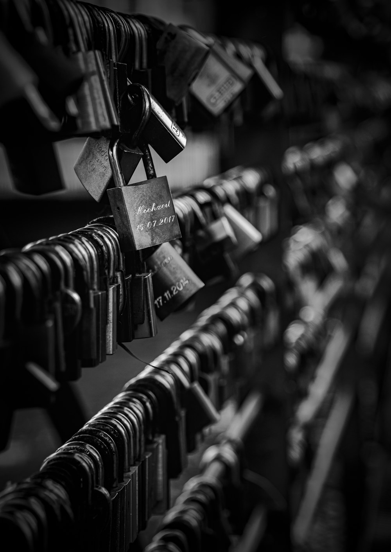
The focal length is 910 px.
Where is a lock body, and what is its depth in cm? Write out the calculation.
Pixel: (171, 280)
Edge pixels: (166, 243), (174, 310)
Span in the image = sqrt((174 - 166)^2 + (310 - 243)^2) = 67 px
Actual span ≈ 4.6 cm
Depth = focal length * actual span / span in the image = 910 * 4.6 / 67 = 62.5 cm
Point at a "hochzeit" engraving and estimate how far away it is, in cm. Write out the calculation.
Pixel: (151, 209)
Edge pixels: (136, 212), (169, 204)
Span in the image = sqrt((169 - 136)^2 + (212 - 204)^2) = 34 px
Actual span ≈ 2.1 cm
Depth = focal length * actual span / span in the image = 910 * 2.1 / 34 = 56.2 cm
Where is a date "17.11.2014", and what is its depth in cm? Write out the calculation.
Pixel: (171, 292)
Edge pixels: (155, 305), (187, 279)
Span in the image = sqrt((187 - 155)^2 + (305 - 279)^2) = 41 px
Actual span ≈ 2.8 cm
Depth = focal length * actual span / span in the image = 910 * 2.8 / 41 = 62.1 cm
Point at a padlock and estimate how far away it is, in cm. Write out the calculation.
Pixel: (142, 205)
Edge pixels: (117, 138), (154, 245)
Span in the image = sqrt((154 - 117)^2 + (245 - 138)^2) = 113 px
Actual span ≈ 7.1 cm
Depth = focal length * actual span / span in the image = 910 * 7.1 / 113 = 57.2 cm
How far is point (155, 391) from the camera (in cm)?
66.3
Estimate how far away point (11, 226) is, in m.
0.540
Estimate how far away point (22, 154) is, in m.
0.521
